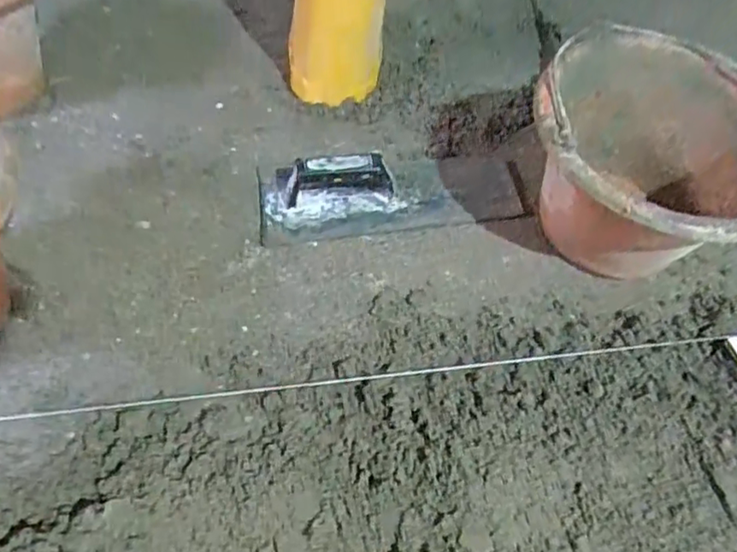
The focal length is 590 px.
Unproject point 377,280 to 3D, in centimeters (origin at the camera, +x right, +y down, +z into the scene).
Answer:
(0.9, 0.5, 60.5)

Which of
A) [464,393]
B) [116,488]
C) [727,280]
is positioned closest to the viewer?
[116,488]

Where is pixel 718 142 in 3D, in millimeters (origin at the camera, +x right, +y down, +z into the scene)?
(365, -139, 616)

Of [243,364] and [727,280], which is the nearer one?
[243,364]

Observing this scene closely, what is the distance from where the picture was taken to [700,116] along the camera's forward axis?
60.9 cm

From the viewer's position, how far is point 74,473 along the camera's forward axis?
46.2 centimetres

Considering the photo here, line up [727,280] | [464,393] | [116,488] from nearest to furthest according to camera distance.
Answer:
[116,488] → [464,393] → [727,280]

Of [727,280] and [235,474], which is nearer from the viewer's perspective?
[235,474]

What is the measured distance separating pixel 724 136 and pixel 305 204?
17.53 inches

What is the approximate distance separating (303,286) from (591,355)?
0.288 m

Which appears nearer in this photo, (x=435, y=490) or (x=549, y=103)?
(x=435, y=490)

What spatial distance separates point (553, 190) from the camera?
58.1cm

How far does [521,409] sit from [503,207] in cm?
25.6

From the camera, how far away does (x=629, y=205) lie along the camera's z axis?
1.595 ft

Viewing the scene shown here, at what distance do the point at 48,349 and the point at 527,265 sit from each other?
482mm

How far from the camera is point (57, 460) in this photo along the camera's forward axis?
47.2 cm

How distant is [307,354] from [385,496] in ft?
0.495

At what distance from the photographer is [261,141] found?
2.476 ft

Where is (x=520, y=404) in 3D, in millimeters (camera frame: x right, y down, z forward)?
(133, 112, 516)

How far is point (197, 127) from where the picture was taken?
0.756m

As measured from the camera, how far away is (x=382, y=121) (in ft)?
2.543

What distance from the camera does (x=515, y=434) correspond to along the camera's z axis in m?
0.493

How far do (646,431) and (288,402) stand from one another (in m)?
0.310
